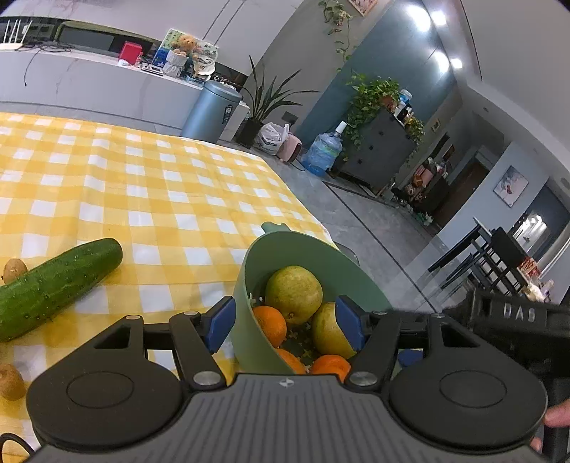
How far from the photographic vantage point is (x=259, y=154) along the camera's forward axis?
2040 millimetres

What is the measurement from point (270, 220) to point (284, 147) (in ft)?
6.074

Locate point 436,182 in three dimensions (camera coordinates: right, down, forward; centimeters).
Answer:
(284.7, -105.1, 438.9)

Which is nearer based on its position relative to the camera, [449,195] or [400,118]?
[400,118]

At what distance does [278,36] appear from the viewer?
5.280 ft

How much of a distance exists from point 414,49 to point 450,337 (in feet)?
10.884

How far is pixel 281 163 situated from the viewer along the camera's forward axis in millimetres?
2188

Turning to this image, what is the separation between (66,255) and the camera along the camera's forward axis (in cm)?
15.5

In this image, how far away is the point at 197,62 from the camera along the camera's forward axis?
1417mm

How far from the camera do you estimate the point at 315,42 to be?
1.760 meters

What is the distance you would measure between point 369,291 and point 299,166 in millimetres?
2238

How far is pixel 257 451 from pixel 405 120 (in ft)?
11.889

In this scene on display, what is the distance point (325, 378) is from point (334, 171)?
282.4 centimetres

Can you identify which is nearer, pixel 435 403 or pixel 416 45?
pixel 435 403

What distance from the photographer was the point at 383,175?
3.287 m

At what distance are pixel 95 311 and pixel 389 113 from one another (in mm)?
2990

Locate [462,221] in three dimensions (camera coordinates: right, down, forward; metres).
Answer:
(2.768, -0.251, 3.512)

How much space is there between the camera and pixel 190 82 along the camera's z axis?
1.404 m

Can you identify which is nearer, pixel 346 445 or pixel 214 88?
pixel 346 445

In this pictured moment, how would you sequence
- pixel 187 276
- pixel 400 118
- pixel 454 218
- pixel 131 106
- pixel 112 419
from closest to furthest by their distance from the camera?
1. pixel 112 419
2. pixel 187 276
3. pixel 131 106
4. pixel 400 118
5. pixel 454 218

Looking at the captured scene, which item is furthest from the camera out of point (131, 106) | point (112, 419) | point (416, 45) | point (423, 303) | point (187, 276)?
point (416, 45)

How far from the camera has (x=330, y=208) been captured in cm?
203.7

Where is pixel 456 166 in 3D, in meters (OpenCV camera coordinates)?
(3.444, -1.453, 4.469)
